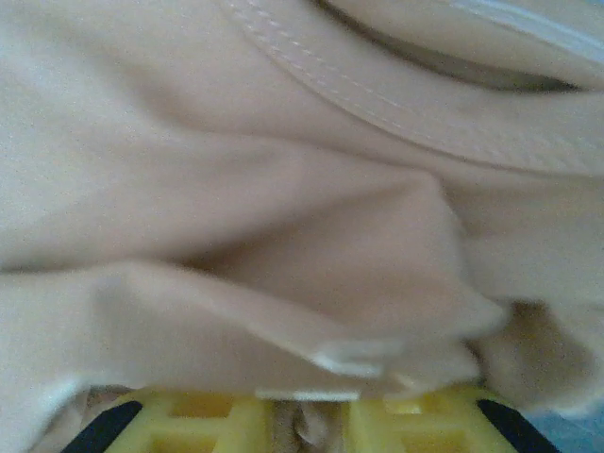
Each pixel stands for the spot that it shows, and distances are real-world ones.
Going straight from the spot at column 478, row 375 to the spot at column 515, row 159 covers 42 mm.
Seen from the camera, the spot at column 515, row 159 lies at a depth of 68 mm.
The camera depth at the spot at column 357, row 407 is 64 mm.
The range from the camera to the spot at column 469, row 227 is 73 mm.
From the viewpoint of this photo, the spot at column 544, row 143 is 68 mm away.
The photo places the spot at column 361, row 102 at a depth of 72 mm.
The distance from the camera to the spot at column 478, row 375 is 71 mm.
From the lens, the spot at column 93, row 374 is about 69 mm away.
